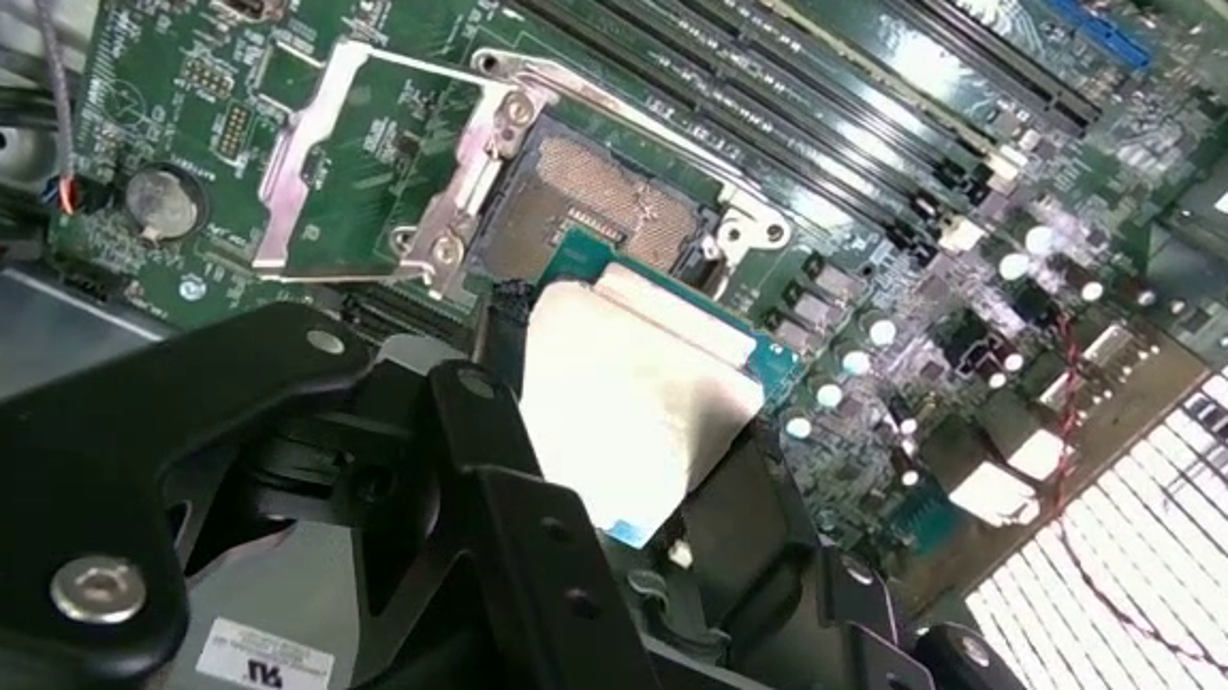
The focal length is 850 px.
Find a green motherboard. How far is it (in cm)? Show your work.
Position in the image: (972, 122)
Endpoints: (54, 243), (1203, 243)
Size in the image = 1203 - 54 = 1149 px
True size: about 33.9 cm
Depth = focal length * true size / size in the image = 850 * 33.9 / 1149 = 25.1 cm
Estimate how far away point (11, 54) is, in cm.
24.0
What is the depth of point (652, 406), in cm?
15.0
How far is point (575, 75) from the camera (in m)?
0.225
